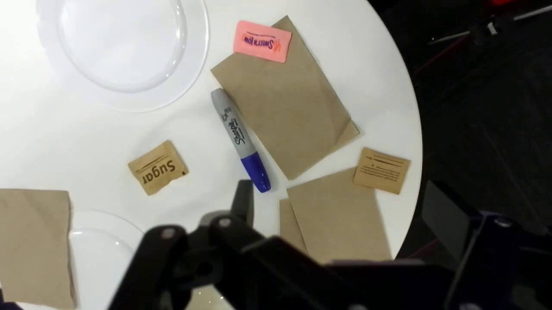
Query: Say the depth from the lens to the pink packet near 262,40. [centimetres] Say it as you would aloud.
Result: thirty-six centimetres
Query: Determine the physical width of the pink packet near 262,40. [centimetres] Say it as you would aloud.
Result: three centimetres
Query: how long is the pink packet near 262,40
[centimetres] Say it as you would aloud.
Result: six centimetres
